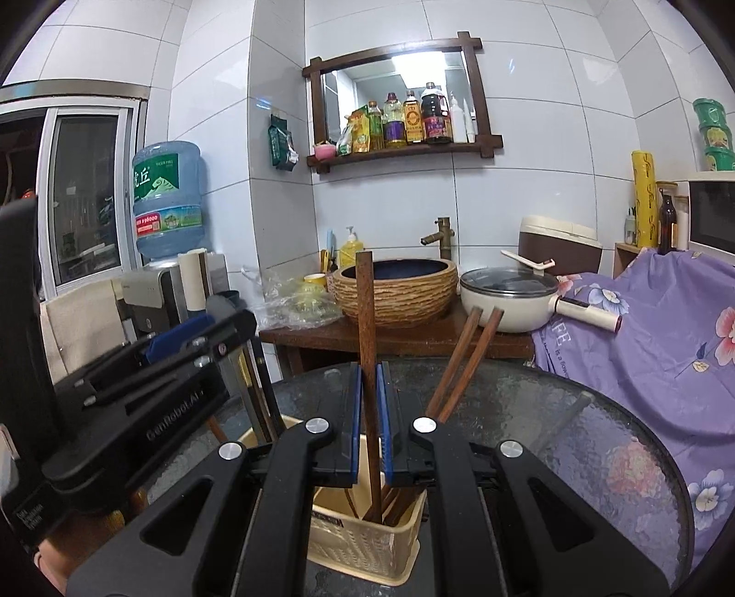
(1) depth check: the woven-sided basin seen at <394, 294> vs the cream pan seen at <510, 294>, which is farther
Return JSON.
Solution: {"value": "woven-sided basin"}
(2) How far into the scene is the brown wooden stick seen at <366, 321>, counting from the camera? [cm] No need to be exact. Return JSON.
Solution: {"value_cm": 12}
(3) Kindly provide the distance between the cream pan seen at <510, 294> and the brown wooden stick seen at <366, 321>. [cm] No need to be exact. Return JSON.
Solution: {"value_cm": 59}
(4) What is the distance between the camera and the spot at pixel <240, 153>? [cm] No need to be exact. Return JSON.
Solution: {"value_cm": 77}
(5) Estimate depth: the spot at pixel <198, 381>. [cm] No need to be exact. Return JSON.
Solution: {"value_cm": 8}
